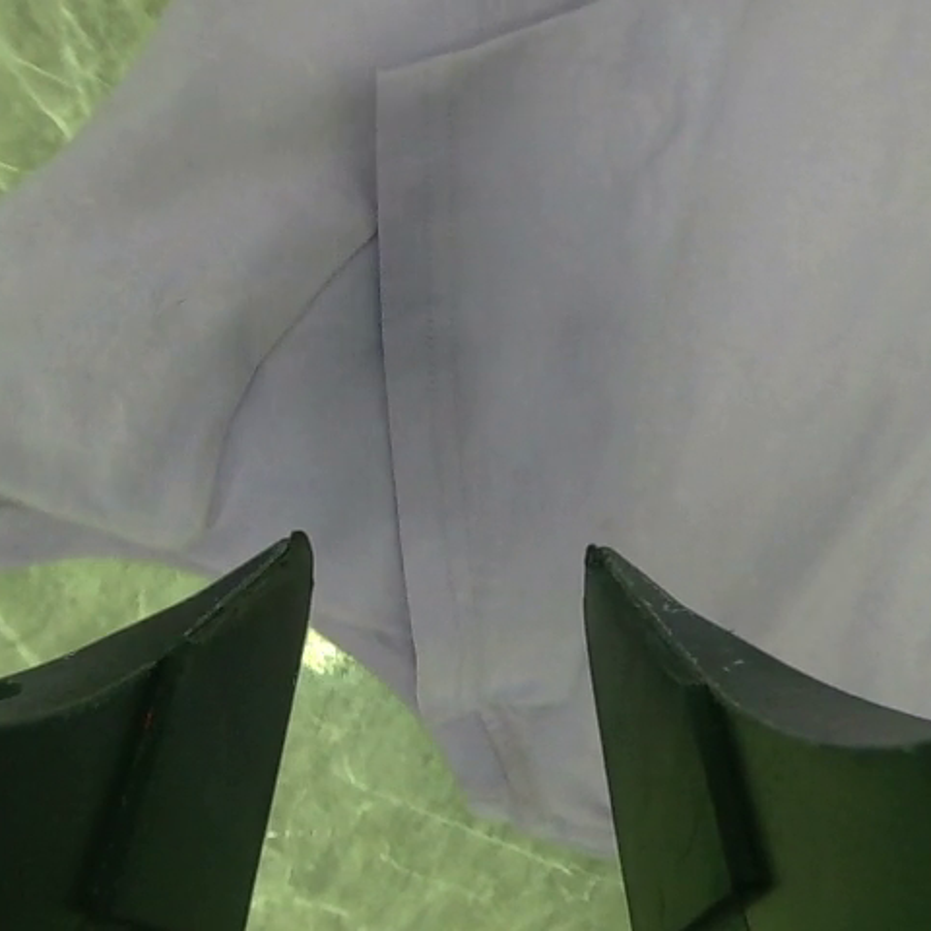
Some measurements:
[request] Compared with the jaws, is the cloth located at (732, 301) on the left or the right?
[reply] right
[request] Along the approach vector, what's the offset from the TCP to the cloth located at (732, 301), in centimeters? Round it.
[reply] about 10 centimeters
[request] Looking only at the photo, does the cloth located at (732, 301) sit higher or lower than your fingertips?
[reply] higher
